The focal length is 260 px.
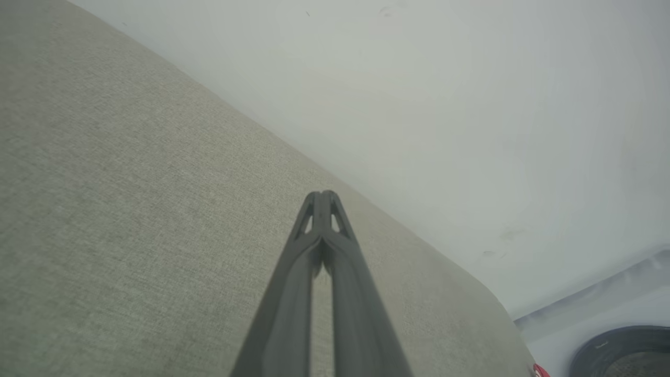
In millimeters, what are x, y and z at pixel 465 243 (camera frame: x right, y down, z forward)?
(416, 205, 811)

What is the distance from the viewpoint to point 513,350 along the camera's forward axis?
0.44 meters

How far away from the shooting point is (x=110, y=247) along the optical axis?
0.15m

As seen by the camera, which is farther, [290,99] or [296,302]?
[290,99]

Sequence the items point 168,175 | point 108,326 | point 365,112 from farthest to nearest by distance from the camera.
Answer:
1. point 365,112
2. point 168,175
3. point 108,326

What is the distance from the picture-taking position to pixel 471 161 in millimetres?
642

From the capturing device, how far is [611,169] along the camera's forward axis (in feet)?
2.14

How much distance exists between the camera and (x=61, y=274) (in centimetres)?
13.0

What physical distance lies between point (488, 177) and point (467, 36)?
0.36 meters

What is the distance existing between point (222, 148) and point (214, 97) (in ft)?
0.40

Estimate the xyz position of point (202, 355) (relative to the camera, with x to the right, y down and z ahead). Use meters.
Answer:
(-0.080, 0.106, 0.150)

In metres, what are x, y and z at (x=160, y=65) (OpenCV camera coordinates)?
(-0.232, -0.151, 0.334)

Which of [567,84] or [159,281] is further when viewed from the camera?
[567,84]

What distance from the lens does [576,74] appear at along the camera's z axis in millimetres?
525

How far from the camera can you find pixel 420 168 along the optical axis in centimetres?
65.6

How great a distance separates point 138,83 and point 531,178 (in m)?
0.84

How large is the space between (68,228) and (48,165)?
0.169 feet

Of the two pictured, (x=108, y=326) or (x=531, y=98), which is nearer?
(x=108, y=326)

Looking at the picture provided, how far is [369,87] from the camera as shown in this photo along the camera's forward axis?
0.54m

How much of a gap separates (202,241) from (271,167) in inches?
5.81

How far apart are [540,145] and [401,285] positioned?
0.55m

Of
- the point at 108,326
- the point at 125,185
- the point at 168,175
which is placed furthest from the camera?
the point at 168,175

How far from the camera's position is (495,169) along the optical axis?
656 millimetres
